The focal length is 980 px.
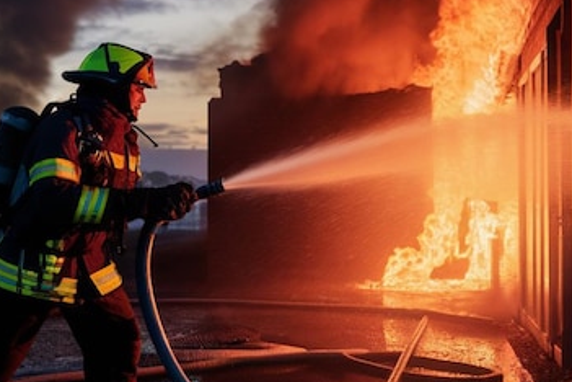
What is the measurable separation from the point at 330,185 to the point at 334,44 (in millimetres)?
2428

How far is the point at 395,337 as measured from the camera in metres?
8.80

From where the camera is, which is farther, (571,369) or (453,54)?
(453,54)

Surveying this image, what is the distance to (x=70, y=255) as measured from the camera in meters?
4.41

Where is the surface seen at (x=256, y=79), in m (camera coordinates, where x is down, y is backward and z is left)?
(-1.88, -16.54, 0.49)

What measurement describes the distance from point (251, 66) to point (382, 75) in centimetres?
221

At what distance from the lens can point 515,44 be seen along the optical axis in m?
10.2

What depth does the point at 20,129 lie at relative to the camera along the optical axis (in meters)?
4.44

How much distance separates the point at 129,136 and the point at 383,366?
2.84 metres

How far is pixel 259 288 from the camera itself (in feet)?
48.4

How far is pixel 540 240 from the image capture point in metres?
8.29

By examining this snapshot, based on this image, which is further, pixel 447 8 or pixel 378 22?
pixel 378 22

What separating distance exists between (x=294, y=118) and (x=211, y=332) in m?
7.88

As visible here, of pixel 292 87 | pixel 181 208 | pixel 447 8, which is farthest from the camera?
pixel 292 87

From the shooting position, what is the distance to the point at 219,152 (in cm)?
1659

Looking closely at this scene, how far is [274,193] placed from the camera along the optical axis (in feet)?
55.8

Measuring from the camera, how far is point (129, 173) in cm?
467

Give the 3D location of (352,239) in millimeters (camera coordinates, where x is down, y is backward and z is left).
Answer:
(824, -16840, -1147)

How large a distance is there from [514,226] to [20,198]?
8.12 meters

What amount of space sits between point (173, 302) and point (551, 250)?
4.85 m

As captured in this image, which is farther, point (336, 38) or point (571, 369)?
point (336, 38)

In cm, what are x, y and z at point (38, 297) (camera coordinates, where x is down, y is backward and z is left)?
(46, -429, 106)

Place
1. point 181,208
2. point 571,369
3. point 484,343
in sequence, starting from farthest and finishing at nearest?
1. point 484,343
2. point 571,369
3. point 181,208
